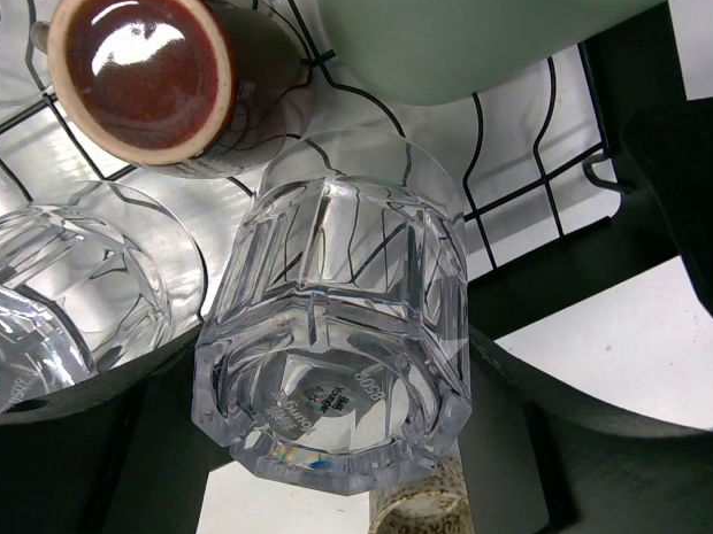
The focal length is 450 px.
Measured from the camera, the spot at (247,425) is 0.101 m away.
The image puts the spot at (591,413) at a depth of 0.072 m.
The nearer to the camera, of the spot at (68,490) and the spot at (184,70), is the spot at (68,490).
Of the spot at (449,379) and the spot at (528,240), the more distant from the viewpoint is the spot at (528,240).
